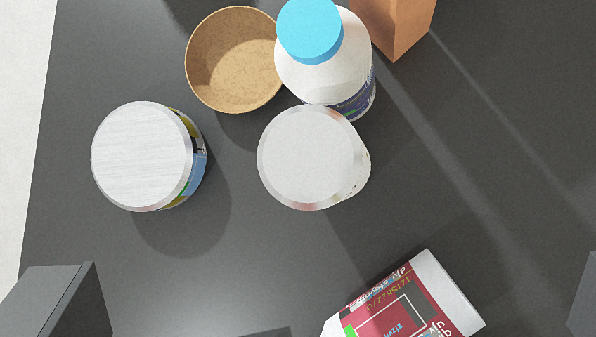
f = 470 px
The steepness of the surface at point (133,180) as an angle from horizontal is 0 degrees.
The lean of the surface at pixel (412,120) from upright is 90 degrees.
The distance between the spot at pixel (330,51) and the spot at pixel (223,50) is 0.18 meters.
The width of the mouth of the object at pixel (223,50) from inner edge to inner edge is 0.08 meters.
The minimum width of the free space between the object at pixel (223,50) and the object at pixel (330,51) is 0.01 meters.
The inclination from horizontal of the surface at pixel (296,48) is 0 degrees.
